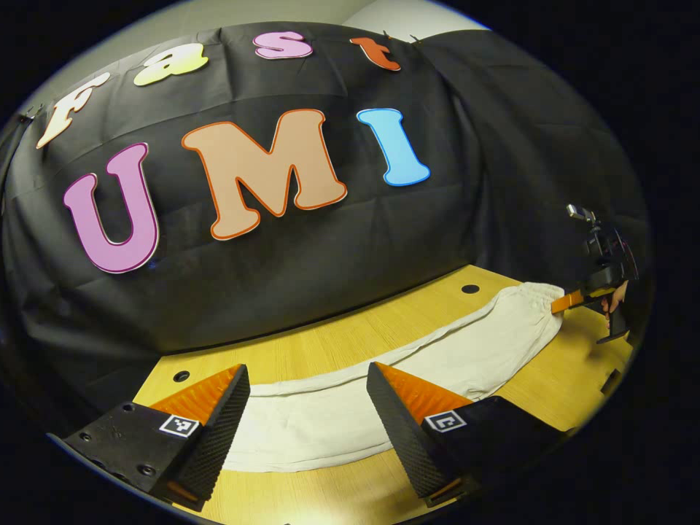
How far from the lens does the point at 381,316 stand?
0.602 m

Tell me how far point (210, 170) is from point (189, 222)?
13.6 cm

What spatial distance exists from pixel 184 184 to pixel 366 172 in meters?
0.448

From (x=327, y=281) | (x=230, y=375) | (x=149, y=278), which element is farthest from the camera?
(x=327, y=281)

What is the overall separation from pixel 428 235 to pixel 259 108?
0.605 metres

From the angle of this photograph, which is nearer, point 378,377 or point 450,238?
point 378,377

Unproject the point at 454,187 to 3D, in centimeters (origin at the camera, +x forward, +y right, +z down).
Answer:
(69.1, 35.9, -27.7)

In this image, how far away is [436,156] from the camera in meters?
0.650

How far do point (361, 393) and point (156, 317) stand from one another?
0.522 m

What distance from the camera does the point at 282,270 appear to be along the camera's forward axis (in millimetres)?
542

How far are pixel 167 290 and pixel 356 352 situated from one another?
1.532ft

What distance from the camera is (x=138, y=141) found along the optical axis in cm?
28.7

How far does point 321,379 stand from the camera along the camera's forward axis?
389 millimetres

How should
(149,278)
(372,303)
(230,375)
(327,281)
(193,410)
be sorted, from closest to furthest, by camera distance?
(193,410)
(230,375)
(149,278)
(327,281)
(372,303)

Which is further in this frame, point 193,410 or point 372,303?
point 372,303

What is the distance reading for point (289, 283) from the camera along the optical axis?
1.823 feet

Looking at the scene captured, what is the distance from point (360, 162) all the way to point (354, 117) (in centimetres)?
16.0

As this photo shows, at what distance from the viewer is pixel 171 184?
0.359m

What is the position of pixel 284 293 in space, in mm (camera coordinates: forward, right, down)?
(558, -161, 88)

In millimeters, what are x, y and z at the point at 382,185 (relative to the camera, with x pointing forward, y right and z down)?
(602, 95, -235)

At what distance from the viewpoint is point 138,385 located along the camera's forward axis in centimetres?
40.6

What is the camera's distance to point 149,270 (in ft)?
1.244

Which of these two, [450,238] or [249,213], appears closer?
[249,213]
